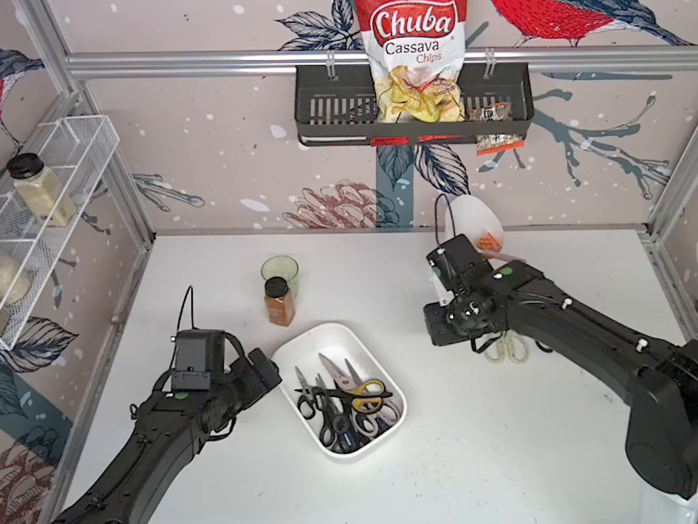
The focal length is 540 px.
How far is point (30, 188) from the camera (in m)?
0.746
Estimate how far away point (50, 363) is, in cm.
93.9
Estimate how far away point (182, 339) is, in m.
0.688
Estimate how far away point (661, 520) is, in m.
0.585
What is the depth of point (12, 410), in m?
0.842
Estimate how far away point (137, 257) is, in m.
1.257
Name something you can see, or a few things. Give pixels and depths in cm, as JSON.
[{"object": "green glass cup", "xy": [277, 266], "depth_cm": 109.7}, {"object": "white wire spice rack", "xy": [28, 228], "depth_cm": 80.6}, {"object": "spice jar black lid", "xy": [38, 185], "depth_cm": 74.4}, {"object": "red sweet pepper spice bottle", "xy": [280, 301], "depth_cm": 101.7}]
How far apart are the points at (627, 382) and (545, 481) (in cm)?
42.1
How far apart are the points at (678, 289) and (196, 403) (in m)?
1.044
